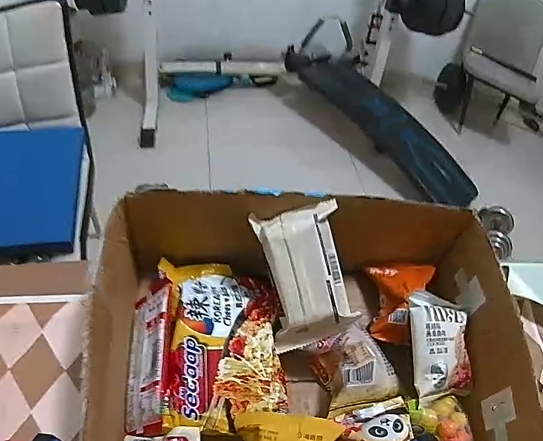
- Give me the range from the camera to the cardboard box at (504, 392).
- 32.0 centimetres
- Report the depth value at the spot at pixel (266, 399).
- 32.6 centimetres
- Which is nearest the camera out of the spot at pixel (192, 439) and the noodle packet at (213, 353)?
- the spot at pixel (192, 439)
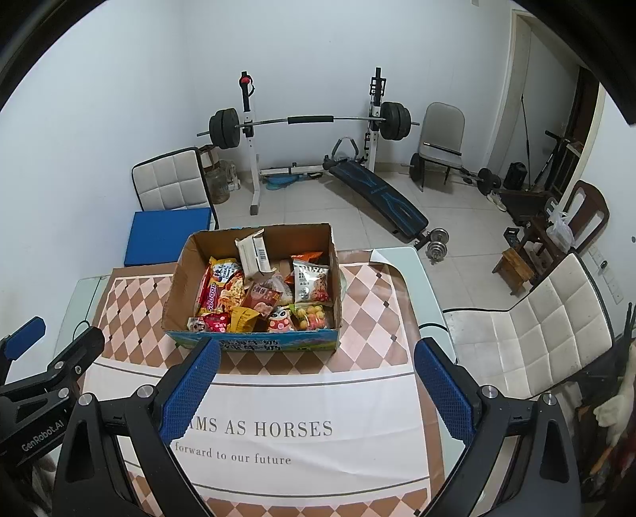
- Give me the range from the camera to the white packet at (253, 255).
- 51.9 centimetres
- Report the depth value at the spot at pixel (128, 215).
- 94.1 centimetres
- Which is nearest the camera out of the spot at pixel (201, 417) and the spot at pixel (450, 228)?
- the spot at pixel (201, 417)
